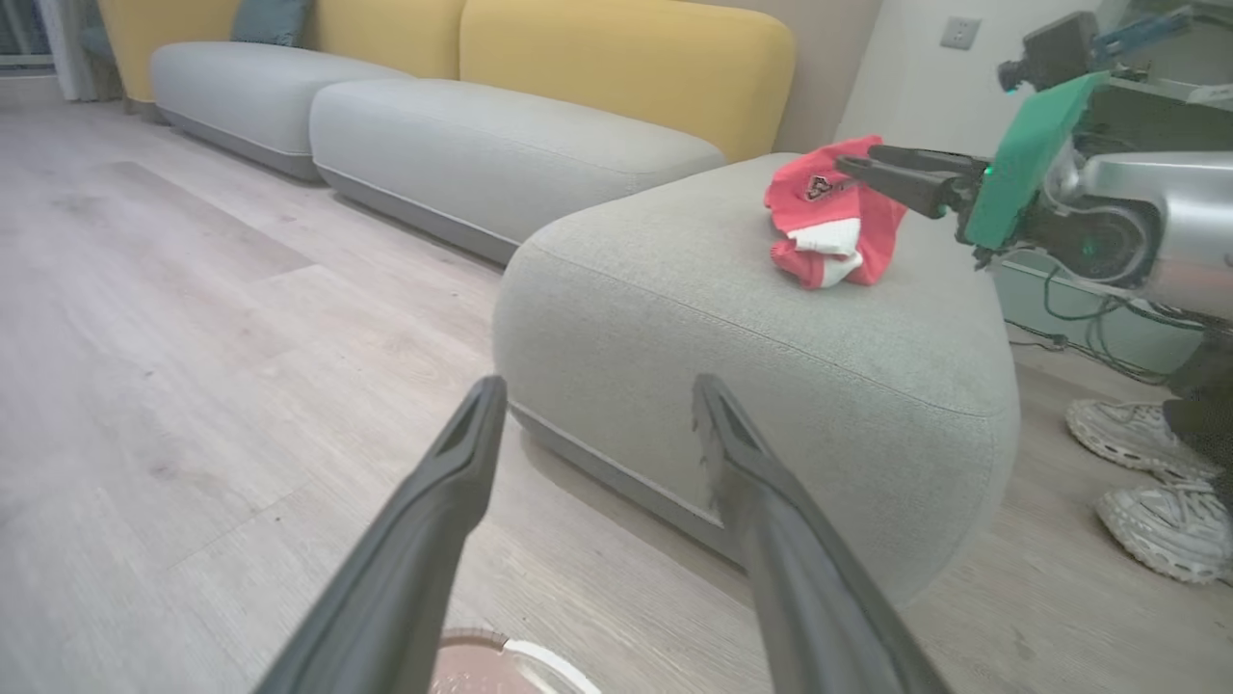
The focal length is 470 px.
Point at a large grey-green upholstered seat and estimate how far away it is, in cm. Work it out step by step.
Position in the image: (723, 319)
Opposite edges: (520, 247), (1011, 469)
Apparent size = √((1011 - 520)² + (469 - 247)²) = 539 px
Actual size ≈ 55.2 cm
Depth = focal length × actual size / apparent size = 470 × 55.2 / 539 = 48.1 cm
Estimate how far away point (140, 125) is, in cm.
207.0
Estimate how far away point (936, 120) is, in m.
1.488
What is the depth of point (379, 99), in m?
1.307
